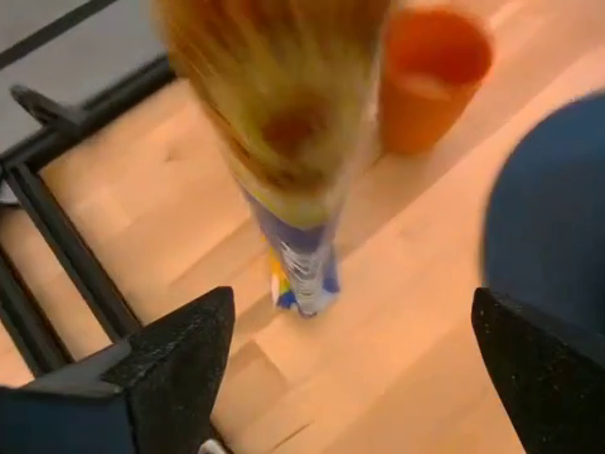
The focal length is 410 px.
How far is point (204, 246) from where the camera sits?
341 millimetres

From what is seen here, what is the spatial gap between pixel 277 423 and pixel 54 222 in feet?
0.775

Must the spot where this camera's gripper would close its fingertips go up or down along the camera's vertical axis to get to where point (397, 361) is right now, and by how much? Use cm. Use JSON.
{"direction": "down", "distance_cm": 8.3}

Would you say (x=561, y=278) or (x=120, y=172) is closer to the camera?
(x=561, y=278)

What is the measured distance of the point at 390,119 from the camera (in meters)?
0.324

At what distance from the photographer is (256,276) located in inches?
13.07

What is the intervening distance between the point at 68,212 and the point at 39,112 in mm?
92

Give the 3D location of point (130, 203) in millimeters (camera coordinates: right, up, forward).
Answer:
(-148, 20, 355)

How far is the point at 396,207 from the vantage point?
13.77 inches

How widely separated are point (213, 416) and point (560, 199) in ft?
1.098

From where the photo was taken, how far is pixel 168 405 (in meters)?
0.071

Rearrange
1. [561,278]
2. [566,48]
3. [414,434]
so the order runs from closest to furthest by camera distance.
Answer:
1. [414,434]
2. [561,278]
3. [566,48]

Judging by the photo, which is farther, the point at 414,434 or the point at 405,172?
the point at 405,172

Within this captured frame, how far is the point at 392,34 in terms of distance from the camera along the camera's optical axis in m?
0.297

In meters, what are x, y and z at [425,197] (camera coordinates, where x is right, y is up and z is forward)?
(0.107, 0.026, 0.352)

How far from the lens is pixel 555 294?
31.6 cm

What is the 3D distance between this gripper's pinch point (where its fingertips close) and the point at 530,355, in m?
0.044

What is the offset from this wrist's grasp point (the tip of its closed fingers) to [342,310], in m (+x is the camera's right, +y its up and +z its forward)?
(0.018, -0.046, 0.213)

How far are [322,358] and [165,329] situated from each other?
0.249 metres

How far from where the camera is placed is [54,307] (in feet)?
1.056

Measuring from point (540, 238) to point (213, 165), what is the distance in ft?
0.940

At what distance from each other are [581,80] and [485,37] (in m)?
0.180

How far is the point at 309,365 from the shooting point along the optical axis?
0.309m

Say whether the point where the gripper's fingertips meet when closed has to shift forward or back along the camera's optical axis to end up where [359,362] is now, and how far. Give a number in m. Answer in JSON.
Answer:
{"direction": "forward", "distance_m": 0.200}

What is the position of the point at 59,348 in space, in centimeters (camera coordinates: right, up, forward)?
(-18.1, -9.1, 30.5)

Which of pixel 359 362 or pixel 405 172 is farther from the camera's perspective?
pixel 405 172

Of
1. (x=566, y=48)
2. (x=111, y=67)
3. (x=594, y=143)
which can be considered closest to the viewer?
(x=594, y=143)
